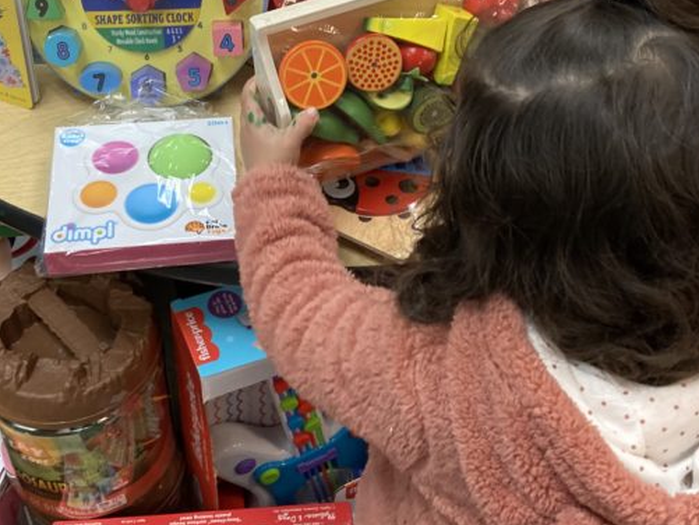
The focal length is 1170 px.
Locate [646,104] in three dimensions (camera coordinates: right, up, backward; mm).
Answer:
(181, 96, -708)

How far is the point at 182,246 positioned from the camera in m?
1.04

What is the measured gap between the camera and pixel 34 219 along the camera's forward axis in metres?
1.07

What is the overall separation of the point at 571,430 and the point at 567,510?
63mm

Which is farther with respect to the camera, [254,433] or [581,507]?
[254,433]

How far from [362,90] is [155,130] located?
211 millimetres

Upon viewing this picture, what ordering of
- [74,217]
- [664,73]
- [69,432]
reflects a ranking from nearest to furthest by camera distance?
[664,73], [74,217], [69,432]

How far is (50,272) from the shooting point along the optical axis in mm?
1046

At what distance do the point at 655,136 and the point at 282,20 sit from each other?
15.8 inches

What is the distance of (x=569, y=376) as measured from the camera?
784mm

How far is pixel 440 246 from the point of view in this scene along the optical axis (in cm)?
84

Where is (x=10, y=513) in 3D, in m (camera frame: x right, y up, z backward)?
(-0.41, -0.30, -1.43)

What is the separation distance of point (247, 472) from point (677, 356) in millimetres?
725

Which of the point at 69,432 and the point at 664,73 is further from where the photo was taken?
the point at 69,432

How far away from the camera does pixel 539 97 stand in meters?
0.72

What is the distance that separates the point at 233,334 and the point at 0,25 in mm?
385

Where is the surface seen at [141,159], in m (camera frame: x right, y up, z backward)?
(-0.20, 0.10, -1.09)

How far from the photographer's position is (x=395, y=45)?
1044 millimetres

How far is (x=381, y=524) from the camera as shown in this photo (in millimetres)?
1031

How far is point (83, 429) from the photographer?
1241 millimetres

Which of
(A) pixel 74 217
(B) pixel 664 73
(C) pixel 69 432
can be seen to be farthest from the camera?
(C) pixel 69 432

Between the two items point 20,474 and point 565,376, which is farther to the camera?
point 20,474

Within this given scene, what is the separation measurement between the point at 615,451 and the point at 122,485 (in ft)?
2.42
